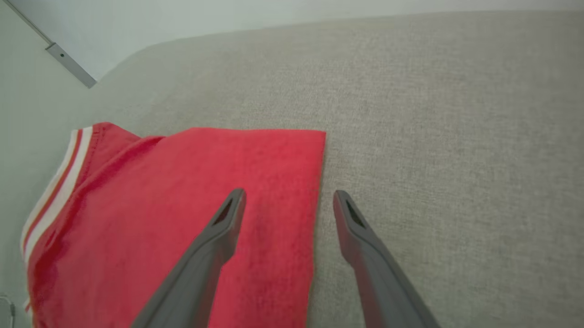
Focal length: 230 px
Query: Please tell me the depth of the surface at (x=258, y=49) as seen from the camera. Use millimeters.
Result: 299 mm
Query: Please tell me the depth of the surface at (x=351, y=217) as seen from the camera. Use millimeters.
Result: 96 mm
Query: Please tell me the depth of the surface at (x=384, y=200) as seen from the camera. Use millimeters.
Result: 136 mm
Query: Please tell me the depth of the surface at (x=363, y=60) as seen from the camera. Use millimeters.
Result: 213 mm
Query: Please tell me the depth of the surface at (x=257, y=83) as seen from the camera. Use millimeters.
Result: 244 mm
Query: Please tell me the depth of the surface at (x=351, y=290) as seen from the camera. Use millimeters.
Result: 120 mm
